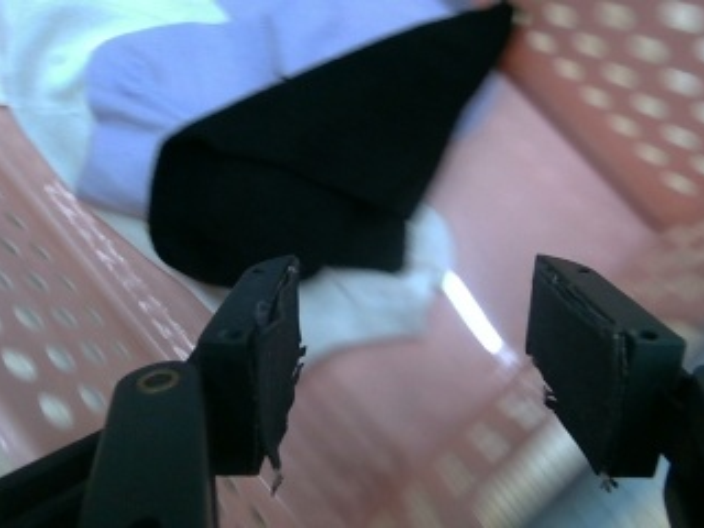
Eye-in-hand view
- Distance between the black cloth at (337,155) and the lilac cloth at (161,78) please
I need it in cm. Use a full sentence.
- The distance separating the black cloth at (337,155) and the lilac cloth at (161,78) is roughly 7.9 cm.
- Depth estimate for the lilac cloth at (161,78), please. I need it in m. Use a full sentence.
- In camera coordinates, the lilac cloth at (161,78) has a depth of 0.190 m.
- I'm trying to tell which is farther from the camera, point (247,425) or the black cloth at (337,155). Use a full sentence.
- Comparing how far point (247,425) and the black cloth at (337,155) are from the camera, the farther is the black cloth at (337,155).
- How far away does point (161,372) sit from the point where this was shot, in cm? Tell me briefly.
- The depth of point (161,372) is 7.0 cm.
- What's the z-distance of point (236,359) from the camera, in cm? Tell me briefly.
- From the lens, point (236,359) is about 7.0 cm away.
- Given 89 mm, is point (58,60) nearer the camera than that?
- No
